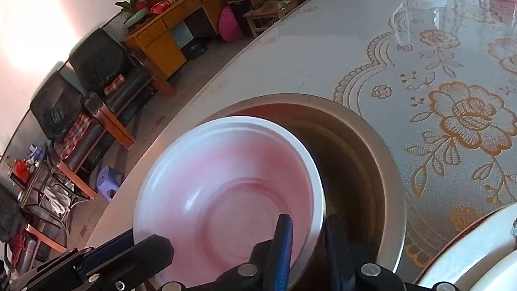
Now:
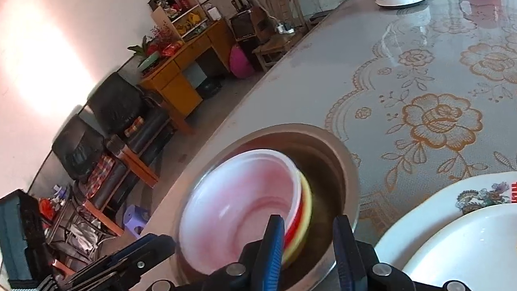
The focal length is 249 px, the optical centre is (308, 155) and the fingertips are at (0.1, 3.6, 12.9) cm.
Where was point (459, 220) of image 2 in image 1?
[516, 251]
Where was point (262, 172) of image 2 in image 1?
[248, 146]
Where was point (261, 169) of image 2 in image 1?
[247, 143]
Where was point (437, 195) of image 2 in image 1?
[494, 217]
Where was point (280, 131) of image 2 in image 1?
[286, 102]
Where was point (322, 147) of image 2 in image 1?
[342, 132]
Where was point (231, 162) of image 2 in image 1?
[212, 128]
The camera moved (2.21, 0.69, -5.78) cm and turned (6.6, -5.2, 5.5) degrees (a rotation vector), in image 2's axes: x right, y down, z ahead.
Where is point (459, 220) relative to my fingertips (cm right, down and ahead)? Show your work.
In image 1: (516, 251)
Lens distortion: too large to triangulate
Depth ≈ 12.5 cm
Right of the camera ≈ 9.0 cm
Down from the camera ≈ 3.8 cm
From the fingertips = (right, down, depth) - fingertips = (9.0, 3.8, 12.5) - (0.1, 3.6, 12.9) = (8.9, 0.2, -0.4) cm
If I closed now, would that point be between the fingertips? no
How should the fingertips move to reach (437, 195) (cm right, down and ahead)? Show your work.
In image 1: (494, 217)
Lens distortion: too large to triangulate
Depth ≈ 14.0 cm
Right of the camera ≈ 8.1 cm
Down from the camera ≈ 2.5 cm
From the fingertips = (right, down, depth) - fingertips = (8.1, 2.5, 14.0) - (0.1, 3.6, 12.9) = (8.0, -1.1, 1.1) cm
If I closed now, would that point be between the fingertips? no
